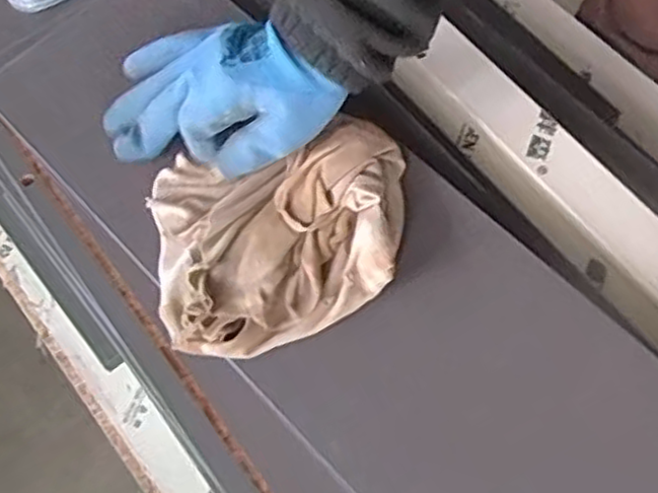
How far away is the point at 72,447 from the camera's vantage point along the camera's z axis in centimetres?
112.7

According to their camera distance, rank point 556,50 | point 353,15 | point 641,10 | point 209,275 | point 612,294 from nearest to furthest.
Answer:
point 353,15 → point 209,275 → point 612,294 → point 641,10 → point 556,50

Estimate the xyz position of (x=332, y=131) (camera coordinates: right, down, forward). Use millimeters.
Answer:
(2, -77, 480)

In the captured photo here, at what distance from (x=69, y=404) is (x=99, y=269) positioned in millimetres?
719

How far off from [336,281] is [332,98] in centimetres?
11.5

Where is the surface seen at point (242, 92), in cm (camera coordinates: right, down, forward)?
(-5.3, -9.4, 44.0)

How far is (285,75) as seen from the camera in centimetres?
44.1

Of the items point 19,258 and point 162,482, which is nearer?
point 162,482

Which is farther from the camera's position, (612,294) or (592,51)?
(592,51)

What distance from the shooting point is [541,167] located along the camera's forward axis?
52.9 cm

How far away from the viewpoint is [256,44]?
452mm

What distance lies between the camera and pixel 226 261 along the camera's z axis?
460 mm

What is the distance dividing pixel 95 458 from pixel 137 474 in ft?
1.912

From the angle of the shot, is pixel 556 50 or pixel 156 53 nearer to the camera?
pixel 156 53

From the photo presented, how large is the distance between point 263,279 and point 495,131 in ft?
0.720

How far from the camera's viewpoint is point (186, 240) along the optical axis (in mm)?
470

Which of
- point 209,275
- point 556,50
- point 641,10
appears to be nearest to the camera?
point 209,275

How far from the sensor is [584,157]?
533 millimetres

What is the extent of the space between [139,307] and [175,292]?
4.8 centimetres

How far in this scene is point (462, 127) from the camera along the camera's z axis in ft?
1.844

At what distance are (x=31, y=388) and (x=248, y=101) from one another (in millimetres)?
889

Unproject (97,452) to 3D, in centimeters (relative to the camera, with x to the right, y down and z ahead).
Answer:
(-36.0, 32.1, 113.0)

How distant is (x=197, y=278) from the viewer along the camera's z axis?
0.457 meters
